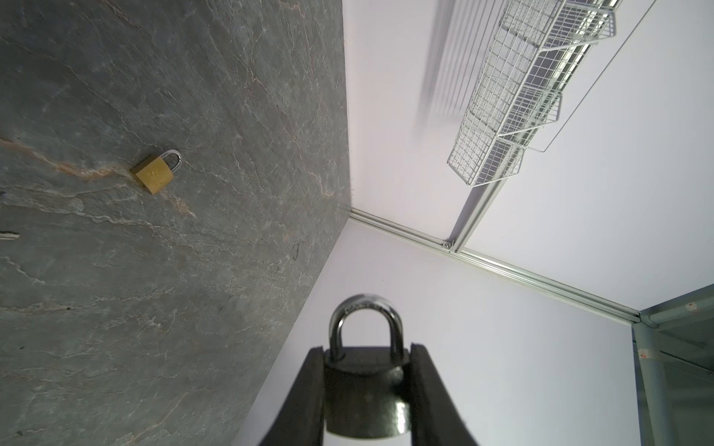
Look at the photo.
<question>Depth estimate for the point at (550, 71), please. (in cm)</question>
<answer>40.3 cm</answer>
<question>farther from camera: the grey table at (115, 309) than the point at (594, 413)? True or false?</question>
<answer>False</answer>
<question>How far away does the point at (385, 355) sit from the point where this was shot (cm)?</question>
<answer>8.6 cm</answer>
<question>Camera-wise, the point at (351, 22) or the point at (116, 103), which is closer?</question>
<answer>The point at (116, 103)</answer>
